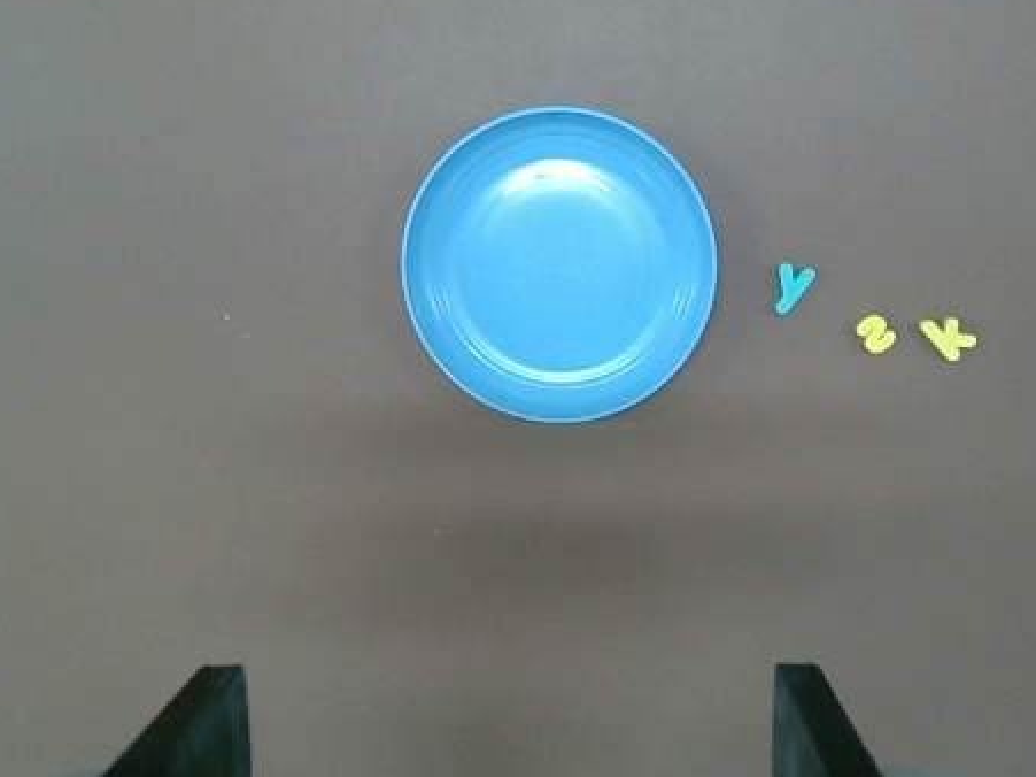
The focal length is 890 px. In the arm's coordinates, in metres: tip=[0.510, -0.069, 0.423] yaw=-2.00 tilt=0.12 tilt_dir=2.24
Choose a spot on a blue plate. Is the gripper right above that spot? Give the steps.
Blue plate: at (559, 244)
Where the gripper would land: (588, 319)
Gap right in the image ≈ -0.018 m
Gap up in the image ≈ 0.048 m
Image right, in the arm's axes = (cos(yaw), sin(yaw)) = (cos(-2.00), sin(-2.00)) = (-0.416, -0.909)
Image up, in the arm's axes = (-sin(yaw), cos(yaw)) = (0.909, -0.416)
Move = gap right · image right + gap up · image up = -0.018 · (-0.416, -0.909) + 0.048 · (0.909, -0.416) = (0.051, -0.004) m
New position = tip + move = (0.510, -0.069) + (0.051, -0.004) = (0.561, -0.073) m
Length of the move = √(0.051² + (-0.004)²) = 0.051 m
Lined up (within 0.02 m)? 0.051 ≥ 0.02, so no
